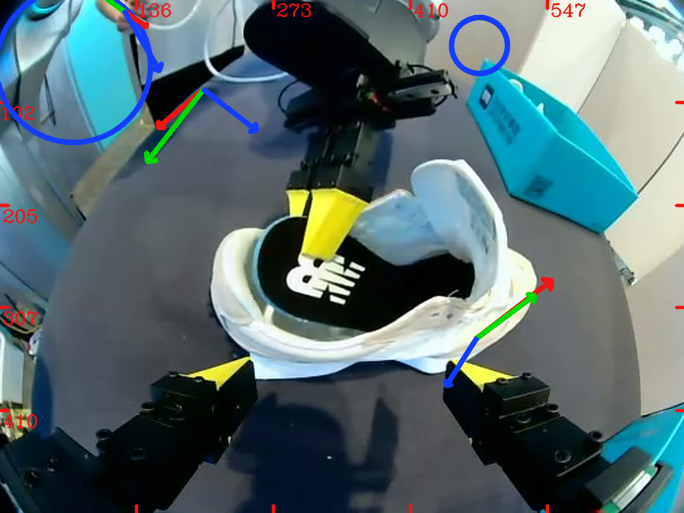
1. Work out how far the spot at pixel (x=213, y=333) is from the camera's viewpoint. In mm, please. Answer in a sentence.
As far as I can tell, the spot at pixel (x=213, y=333) is 210 millimeters from the camera.
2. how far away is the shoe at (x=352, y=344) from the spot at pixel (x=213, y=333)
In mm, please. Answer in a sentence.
The 3D distance between the spot at pixel (x=213, y=333) and the shoe at (x=352, y=344) comes to 143 millimeters.
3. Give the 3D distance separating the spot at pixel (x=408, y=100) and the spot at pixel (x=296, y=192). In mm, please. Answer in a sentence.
The actual distance between the spot at pixel (x=408, y=100) and the spot at pixel (x=296, y=192) is close to 85 millimeters.
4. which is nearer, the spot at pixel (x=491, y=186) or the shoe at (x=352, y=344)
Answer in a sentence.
Between the spot at pixel (x=491, y=186) and the shoe at (x=352, y=344), the one that comes first in depth is the shoe at (x=352, y=344).
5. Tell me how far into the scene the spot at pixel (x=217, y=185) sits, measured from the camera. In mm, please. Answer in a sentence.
From the viewpoint of this photo, the spot at pixel (x=217, y=185) is 301 millimeters away.
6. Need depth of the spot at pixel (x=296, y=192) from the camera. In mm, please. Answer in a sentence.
The camera sees the spot at pixel (x=296, y=192) at a depth of 155 millimeters.
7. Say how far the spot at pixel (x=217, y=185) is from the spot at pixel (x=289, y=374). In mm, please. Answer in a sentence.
The spot at pixel (x=217, y=185) and the spot at pixel (x=289, y=374) sit about 242 millimeters from each other.
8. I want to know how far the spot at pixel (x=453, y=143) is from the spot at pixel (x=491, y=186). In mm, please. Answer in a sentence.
The straight-line distance between the spot at pixel (x=453, y=143) and the spot at pixel (x=491, y=186) is 110 millimeters.
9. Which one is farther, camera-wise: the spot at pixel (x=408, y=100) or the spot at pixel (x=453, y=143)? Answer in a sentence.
Measured from the camera, the farther of the spot at pixel (x=408, y=100) and the spot at pixel (x=453, y=143) is the spot at pixel (x=453, y=143).
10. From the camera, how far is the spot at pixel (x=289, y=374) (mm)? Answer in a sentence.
In camera coordinates, the spot at pixel (x=289, y=374) has a depth of 193 millimeters.
